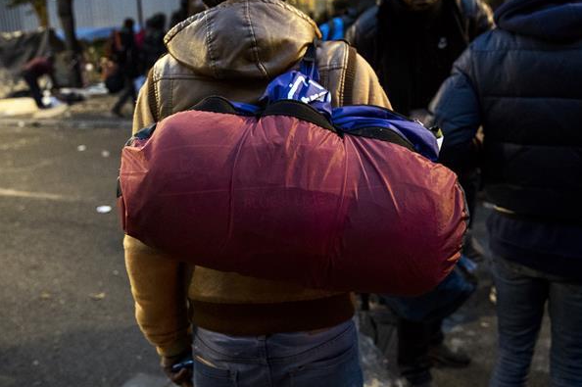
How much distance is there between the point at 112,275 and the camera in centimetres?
487

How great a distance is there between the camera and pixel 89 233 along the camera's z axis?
5.83 m

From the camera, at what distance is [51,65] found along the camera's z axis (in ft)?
53.9

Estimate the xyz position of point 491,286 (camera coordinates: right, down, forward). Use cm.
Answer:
(136, 63, 438)

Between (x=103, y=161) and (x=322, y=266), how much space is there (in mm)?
8264

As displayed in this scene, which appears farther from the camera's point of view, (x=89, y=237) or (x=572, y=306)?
(x=89, y=237)

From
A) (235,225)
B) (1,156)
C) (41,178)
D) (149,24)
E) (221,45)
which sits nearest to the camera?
(235,225)

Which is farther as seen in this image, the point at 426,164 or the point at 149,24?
the point at 149,24

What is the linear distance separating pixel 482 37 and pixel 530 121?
1.16 feet

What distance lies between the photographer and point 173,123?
3.97 feet

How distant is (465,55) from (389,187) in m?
1.31

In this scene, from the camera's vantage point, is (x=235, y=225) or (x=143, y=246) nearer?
(x=235, y=225)

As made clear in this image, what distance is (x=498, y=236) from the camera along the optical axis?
7.77 feet

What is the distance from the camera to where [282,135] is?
1169mm

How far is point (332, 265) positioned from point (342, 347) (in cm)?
50

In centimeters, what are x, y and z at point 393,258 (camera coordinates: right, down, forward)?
(19, 12, 120)

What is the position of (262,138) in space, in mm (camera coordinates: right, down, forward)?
(-53, -101, 1167)

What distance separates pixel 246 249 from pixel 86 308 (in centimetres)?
347

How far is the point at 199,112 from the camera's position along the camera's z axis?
124cm

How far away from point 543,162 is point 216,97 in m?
1.33

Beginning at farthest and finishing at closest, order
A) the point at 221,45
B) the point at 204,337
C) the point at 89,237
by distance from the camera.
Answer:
the point at 89,237 → the point at 204,337 → the point at 221,45

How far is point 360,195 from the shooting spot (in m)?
1.16

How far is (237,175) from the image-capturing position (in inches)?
45.2
